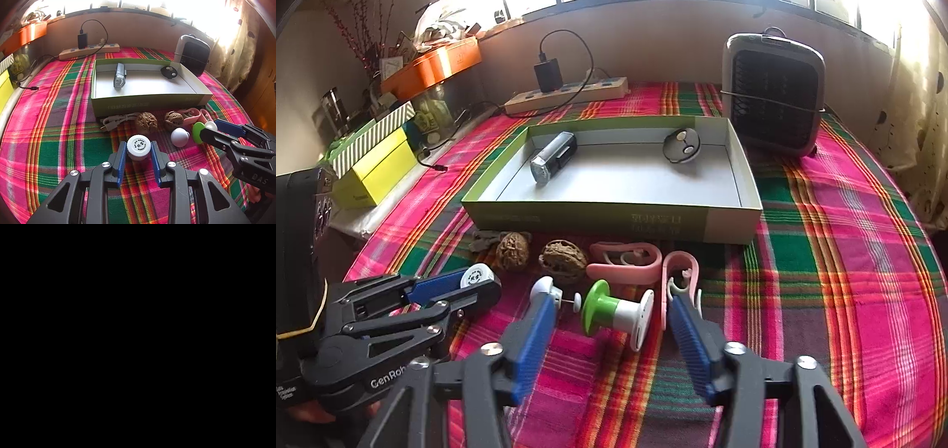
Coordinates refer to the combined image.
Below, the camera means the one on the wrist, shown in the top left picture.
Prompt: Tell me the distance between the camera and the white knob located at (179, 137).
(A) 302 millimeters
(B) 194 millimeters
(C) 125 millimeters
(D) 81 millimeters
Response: (C)

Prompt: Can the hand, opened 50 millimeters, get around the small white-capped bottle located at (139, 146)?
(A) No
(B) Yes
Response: (B)

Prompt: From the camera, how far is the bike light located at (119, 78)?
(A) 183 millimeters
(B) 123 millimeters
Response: (A)

